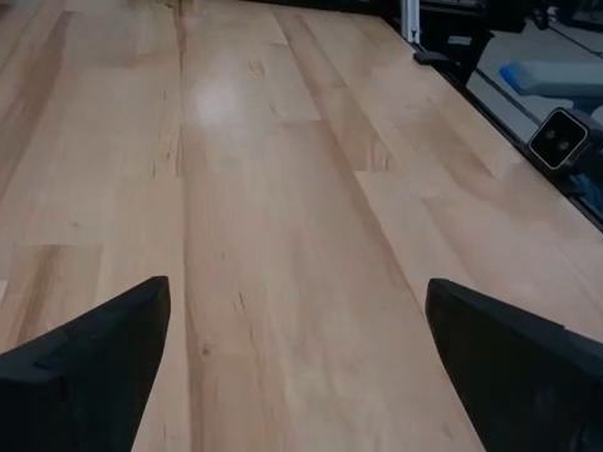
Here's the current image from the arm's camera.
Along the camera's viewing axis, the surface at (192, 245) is 25.0 centimetres out.
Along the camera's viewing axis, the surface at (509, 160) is 41.4 centimetres out.
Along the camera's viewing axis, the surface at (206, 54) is 45.8 centimetres out.
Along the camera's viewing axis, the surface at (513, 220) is 34.0 centimetres out.
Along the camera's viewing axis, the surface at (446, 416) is 20.5 centimetres out.
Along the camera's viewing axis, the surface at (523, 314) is 8.7 centimetres out.
